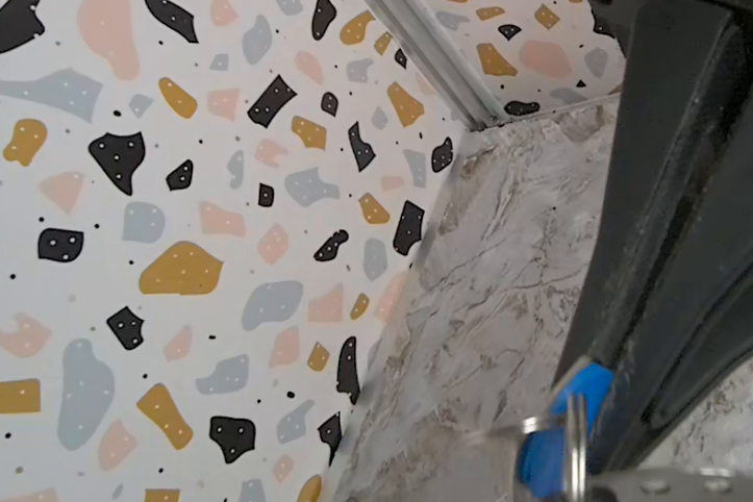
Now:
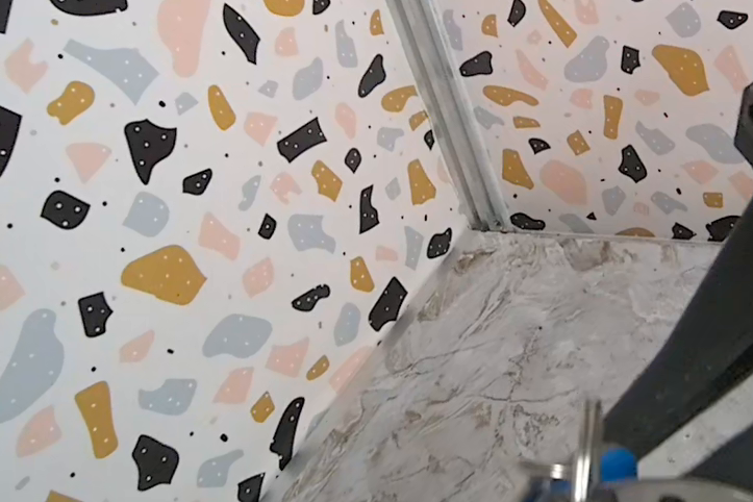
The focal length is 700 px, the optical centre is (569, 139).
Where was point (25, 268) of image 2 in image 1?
[43, 309]
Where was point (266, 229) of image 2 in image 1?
[265, 198]
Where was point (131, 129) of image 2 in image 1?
[96, 148]
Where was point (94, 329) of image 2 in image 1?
[131, 341]
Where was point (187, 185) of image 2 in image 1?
[172, 182]
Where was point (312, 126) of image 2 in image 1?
[278, 85]
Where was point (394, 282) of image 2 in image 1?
[408, 206]
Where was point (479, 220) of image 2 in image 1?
[474, 120]
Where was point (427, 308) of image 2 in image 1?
[446, 220]
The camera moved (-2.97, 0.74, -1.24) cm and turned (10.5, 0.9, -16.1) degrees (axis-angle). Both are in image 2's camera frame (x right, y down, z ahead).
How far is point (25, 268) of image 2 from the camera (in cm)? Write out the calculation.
In image 1: (43, 309)
Lens distortion: small, but non-square pixels can throw off triangulation
Estimated depth: about 45.2 cm
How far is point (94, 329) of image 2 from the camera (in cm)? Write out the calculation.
In image 1: (131, 341)
Lens distortion: small, but non-square pixels can throw off triangulation
Estimated depth: about 48.7 cm
